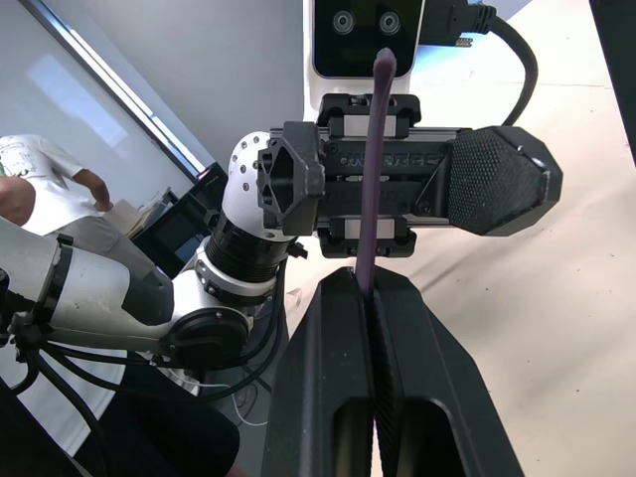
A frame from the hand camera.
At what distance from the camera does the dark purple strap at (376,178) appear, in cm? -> 8.7 cm
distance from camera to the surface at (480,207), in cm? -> 11.1 cm
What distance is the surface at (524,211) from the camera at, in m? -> 0.091 m
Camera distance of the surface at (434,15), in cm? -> 14.6 cm
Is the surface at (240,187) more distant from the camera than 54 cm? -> No
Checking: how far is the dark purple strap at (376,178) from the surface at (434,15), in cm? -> 9.7 cm
